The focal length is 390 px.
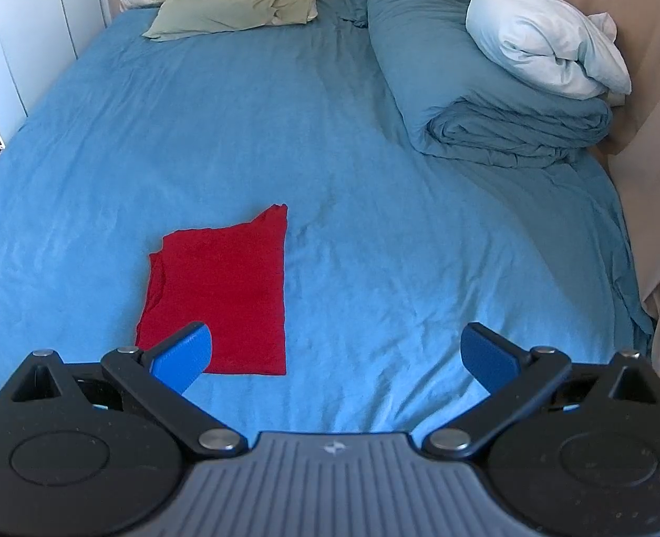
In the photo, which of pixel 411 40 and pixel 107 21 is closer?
pixel 411 40

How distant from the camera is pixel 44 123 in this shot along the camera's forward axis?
84.9 centimetres

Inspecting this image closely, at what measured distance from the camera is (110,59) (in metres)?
1.104

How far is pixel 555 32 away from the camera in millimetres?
587

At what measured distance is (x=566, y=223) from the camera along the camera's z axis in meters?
0.741

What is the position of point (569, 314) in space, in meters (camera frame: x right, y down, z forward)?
(0.426, 0.088, 0.605)

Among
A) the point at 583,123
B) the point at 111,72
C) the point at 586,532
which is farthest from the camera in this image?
the point at 111,72

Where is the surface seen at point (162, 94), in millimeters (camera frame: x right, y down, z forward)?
(-482, -490, 969)

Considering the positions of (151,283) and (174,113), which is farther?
(174,113)

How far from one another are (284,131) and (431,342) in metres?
0.582

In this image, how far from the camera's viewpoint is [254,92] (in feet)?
3.196

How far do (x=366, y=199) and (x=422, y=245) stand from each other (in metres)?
0.144

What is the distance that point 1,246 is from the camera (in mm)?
604

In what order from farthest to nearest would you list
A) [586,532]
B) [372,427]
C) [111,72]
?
[111,72] > [372,427] > [586,532]

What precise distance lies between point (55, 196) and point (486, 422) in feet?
3.004

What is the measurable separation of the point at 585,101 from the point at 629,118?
0.157 meters

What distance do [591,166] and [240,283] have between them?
89.2 cm

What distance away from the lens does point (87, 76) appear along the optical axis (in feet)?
3.368

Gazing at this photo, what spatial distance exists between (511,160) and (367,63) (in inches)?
23.44

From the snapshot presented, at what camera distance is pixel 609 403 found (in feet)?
0.196

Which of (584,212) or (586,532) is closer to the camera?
(586,532)

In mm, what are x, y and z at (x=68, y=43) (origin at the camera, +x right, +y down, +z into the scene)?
(-1179, -976, 1240)

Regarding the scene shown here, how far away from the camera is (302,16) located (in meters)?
1.243
